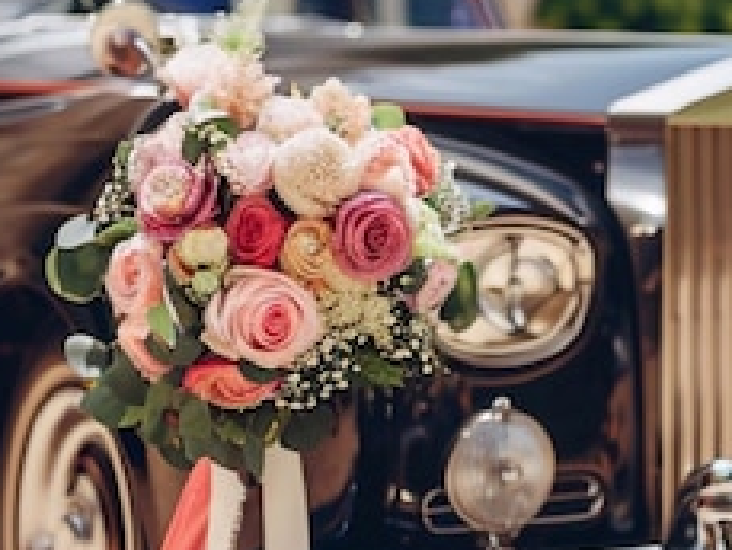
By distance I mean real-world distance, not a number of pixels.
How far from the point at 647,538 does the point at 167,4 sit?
77.7 inches

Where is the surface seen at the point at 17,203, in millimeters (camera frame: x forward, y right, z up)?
(3006, -563, 116)

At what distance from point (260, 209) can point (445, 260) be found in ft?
0.83

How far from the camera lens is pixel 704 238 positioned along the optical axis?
2741 mm

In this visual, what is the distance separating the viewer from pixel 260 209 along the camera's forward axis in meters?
2.26

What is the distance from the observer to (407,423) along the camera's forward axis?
2528 millimetres

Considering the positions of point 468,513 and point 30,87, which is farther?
point 30,87

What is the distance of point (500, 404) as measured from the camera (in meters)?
2.55

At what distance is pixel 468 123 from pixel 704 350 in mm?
502

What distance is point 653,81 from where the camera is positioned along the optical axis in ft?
9.47

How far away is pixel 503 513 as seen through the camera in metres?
2.51

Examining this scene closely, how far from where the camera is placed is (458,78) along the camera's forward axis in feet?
9.96

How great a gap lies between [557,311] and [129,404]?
66cm

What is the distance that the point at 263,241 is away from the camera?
7.39 feet

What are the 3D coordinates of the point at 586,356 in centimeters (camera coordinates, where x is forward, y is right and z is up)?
(267, 32, -12)

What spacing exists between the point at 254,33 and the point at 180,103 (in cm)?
19

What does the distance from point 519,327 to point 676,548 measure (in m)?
0.38

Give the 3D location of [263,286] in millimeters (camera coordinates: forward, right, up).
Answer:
(2220, -123, -14)

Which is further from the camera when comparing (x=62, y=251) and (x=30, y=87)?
(x=30, y=87)

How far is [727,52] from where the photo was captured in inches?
119
